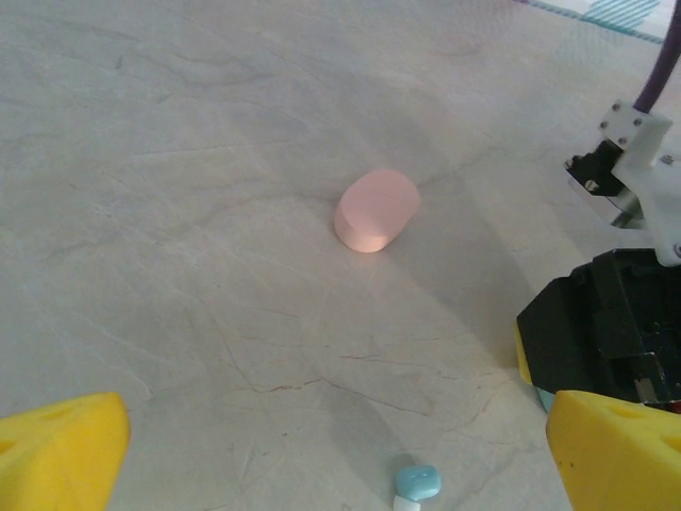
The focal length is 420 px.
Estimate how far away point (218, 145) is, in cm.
27.5
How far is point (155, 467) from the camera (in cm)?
17.9
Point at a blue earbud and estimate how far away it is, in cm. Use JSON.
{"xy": [417, 484], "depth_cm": 19.2}
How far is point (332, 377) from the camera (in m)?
0.219
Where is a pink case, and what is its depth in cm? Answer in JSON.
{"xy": [378, 209], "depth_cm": 25.2}
